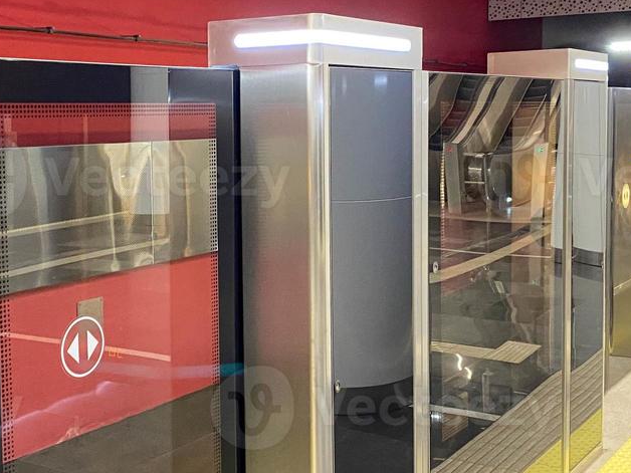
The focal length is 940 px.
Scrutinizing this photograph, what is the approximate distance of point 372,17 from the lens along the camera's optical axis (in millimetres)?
6716

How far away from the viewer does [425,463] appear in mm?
2870

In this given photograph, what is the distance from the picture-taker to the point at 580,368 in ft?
13.8

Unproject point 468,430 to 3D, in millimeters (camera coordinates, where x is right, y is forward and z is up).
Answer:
(504, 3203, -642)

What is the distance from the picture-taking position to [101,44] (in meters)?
4.19

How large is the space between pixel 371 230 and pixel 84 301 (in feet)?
3.01

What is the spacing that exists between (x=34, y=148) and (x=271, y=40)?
76 cm

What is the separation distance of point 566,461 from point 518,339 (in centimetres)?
72

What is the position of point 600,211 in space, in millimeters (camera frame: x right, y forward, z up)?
(1264, 4329, 114)

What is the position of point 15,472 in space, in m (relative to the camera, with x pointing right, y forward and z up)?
(-0.56, 1.75, -0.44)

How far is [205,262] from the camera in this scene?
2313 millimetres

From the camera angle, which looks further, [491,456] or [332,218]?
[491,456]

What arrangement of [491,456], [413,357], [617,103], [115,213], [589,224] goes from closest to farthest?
[115,213] → [413,357] → [491,456] → [589,224] → [617,103]

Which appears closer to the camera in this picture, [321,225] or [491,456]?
[321,225]

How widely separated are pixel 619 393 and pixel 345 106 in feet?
12.0

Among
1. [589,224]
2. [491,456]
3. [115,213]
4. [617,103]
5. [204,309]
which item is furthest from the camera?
[617,103]

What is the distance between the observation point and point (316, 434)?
2.37 m

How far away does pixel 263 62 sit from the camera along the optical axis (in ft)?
7.58

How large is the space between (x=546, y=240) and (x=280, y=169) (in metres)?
1.66

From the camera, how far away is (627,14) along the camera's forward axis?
29.2ft

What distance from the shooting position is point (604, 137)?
4.28 m

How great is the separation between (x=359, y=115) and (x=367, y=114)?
1.5 inches

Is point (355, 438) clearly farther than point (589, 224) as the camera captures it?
No
